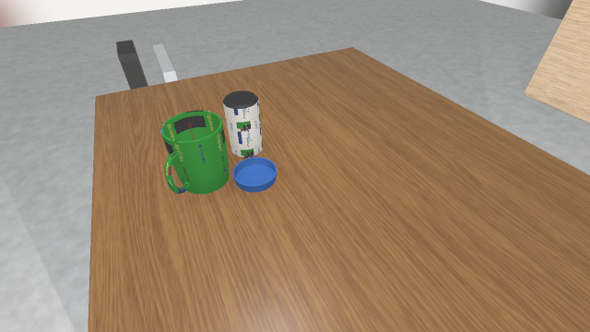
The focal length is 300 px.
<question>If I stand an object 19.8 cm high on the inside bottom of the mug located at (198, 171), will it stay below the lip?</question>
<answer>no</answer>
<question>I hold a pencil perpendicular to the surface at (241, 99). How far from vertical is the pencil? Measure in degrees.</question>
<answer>0</answer>
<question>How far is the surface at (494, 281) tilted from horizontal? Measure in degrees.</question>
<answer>0</answer>
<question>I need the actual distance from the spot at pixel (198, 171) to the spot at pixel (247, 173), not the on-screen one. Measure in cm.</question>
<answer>10.4</answer>
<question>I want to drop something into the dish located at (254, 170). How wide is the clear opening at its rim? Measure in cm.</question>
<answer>7.7</answer>
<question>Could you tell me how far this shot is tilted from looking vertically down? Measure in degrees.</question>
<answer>50</answer>
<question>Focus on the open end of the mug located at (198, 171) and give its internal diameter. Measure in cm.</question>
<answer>9.1</answer>
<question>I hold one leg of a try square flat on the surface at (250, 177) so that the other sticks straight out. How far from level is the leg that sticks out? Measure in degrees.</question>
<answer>90</answer>
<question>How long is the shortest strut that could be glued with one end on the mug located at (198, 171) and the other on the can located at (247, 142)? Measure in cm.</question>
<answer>3.0</answer>
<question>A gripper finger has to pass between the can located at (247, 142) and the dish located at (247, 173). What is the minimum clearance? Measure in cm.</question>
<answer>1.9</answer>
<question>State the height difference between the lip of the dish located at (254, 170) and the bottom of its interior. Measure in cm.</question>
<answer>1.4</answer>
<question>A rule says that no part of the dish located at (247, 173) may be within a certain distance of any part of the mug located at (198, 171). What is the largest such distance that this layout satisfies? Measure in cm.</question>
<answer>0.8</answer>
